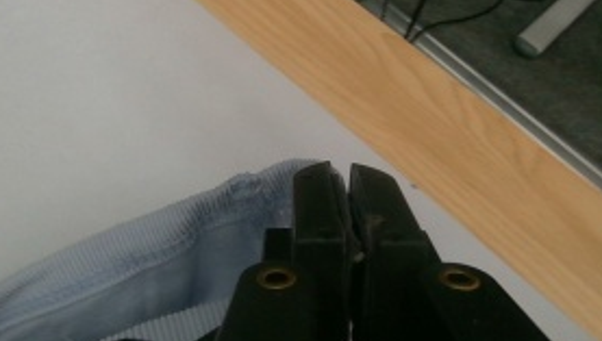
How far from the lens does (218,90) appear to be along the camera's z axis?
0.829ft

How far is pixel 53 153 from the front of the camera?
0.221m

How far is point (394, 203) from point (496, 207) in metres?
0.204

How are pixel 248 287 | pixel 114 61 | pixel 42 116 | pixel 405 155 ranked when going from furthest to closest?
pixel 405 155
pixel 114 61
pixel 42 116
pixel 248 287

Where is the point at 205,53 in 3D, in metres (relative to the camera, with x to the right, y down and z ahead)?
(-0.053, -0.065, 0.263)

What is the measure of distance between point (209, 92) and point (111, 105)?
50 mm

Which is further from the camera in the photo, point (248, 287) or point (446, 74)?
point (446, 74)

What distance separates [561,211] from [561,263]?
0.108 ft

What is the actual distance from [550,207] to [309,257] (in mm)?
246

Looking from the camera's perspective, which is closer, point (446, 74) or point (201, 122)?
point (201, 122)

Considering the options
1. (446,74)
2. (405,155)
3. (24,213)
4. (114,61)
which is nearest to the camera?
(24,213)

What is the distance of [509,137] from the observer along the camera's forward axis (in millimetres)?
297

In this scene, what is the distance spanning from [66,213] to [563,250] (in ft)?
0.855

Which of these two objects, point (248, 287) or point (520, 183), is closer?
point (248, 287)

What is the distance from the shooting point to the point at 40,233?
20.3 centimetres

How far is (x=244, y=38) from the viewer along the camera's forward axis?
0.974 feet

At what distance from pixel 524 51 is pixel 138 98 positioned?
3.873ft

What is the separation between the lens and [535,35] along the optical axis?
47.33 inches

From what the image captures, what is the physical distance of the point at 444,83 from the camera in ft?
1.010

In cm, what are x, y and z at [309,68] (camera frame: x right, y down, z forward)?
(0.5, -6.3, 29.5)

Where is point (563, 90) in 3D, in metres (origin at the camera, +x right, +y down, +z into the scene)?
(0.649, -0.198, 1.177)

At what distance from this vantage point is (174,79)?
251 mm

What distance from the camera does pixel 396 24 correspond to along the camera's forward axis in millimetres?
1188
